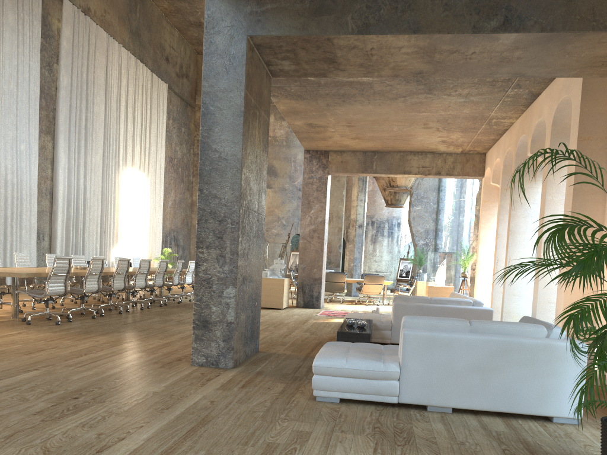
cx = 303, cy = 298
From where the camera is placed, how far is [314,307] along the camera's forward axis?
12.9m

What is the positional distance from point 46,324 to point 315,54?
17.7 feet

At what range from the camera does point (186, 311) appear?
1052 centimetres

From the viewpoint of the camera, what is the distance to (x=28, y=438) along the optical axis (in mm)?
3026

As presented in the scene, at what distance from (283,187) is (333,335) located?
762 inches

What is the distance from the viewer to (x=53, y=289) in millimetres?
7748

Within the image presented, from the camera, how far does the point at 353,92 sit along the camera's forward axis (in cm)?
826

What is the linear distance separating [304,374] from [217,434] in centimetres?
200

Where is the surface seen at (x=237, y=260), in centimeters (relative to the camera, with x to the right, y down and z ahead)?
(-66, -37, 518)

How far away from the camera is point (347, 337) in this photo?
18.8 ft

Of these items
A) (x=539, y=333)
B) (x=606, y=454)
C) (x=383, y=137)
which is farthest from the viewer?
(x=383, y=137)

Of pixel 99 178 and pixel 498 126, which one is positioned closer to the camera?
pixel 498 126

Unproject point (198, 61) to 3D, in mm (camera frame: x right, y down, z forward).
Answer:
(-5423, -12200, 26848)

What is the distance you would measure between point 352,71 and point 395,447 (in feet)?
14.2

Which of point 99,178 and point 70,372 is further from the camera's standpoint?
point 99,178

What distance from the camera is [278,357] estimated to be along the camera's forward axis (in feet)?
19.7

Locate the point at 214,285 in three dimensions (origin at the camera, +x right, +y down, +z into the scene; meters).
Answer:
(-0.90, -0.12, 5.23)

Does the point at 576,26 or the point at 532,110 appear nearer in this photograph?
the point at 576,26

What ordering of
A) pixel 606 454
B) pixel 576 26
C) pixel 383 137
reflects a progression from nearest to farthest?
pixel 606 454
pixel 576 26
pixel 383 137

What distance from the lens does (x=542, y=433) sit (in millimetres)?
3623

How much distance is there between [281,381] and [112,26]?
18503 millimetres

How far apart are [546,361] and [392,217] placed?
22.4 meters

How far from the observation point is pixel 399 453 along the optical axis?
309 centimetres
